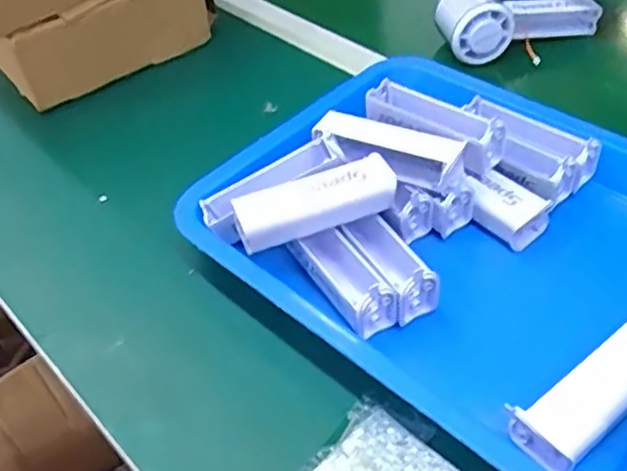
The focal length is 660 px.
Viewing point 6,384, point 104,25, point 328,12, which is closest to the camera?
point 104,25

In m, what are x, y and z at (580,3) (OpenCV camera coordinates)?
(0.259, -0.224, 0.637)

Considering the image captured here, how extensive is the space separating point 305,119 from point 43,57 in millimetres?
254

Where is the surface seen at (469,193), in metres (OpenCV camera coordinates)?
(0.104, -0.028, 0.440)

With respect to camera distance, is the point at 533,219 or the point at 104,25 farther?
the point at 104,25

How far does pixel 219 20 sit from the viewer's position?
684mm

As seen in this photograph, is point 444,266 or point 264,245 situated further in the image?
point 444,266

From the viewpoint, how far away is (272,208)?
0.408 meters

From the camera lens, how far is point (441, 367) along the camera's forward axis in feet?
1.527

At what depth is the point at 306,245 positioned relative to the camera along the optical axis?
418mm

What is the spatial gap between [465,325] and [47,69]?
430mm

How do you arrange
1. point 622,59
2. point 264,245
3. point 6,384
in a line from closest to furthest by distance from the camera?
1. point 264,245
2. point 6,384
3. point 622,59

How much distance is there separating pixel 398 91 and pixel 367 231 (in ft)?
0.444

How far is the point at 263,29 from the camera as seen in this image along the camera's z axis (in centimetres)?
74.0

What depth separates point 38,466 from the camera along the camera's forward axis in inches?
34.88

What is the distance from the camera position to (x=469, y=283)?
465 millimetres

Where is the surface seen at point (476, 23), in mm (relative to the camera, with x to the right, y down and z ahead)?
(147, -190, 591)

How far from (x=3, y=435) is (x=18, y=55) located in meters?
0.495

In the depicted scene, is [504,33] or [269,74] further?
[269,74]

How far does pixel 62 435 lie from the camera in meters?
0.882

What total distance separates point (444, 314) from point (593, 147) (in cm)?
15.8

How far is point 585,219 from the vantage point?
0.475m

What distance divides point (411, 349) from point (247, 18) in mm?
429
